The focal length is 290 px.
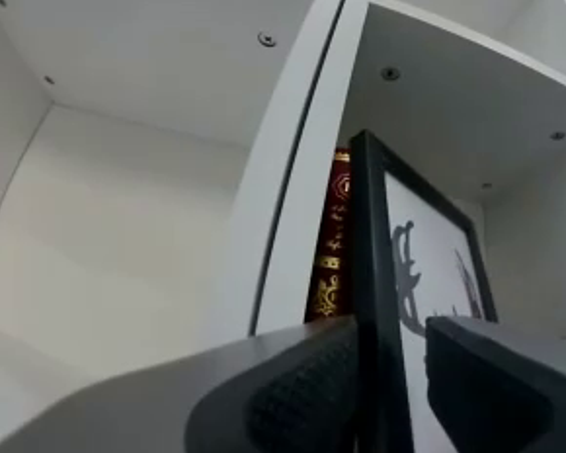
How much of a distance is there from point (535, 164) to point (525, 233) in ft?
0.286

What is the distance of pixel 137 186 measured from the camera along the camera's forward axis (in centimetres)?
37.8

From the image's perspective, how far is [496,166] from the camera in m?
0.276

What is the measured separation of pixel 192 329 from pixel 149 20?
11.70 inches

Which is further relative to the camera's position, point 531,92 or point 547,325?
point 547,325

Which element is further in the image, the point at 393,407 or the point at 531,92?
the point at 531,92

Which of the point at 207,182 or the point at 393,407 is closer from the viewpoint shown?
the point at 393,407

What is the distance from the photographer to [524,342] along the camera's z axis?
0.059 metres

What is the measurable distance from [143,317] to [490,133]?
0.416 m

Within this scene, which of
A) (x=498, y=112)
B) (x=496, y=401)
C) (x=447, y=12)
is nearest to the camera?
(x=496, y=401)

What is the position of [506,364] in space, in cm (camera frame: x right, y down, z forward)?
(4.9, 3.6, 5.5)

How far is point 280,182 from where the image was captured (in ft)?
0.388

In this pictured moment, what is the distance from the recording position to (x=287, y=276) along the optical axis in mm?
109

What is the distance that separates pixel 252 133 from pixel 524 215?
1.153 ft

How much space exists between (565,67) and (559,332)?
31.7 centimetres

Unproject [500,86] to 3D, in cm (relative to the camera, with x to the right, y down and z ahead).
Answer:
(16.8, -11.3, 17.4)

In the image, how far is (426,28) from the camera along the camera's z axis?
0.156m

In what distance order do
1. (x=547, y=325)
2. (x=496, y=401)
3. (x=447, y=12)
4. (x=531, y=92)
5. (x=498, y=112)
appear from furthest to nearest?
(x=447, y=12) > (x=547, y=325) > (x=498, y=112) > (x=531, y=92) > (x=496, y=401)

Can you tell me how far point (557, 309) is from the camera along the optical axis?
0.691 ft

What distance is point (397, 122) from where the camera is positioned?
0.257 m

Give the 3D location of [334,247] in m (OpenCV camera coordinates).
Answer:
(0.033, 0.014, 0.194)

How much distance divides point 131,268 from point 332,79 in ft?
1.041

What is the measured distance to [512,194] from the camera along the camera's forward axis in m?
0.308
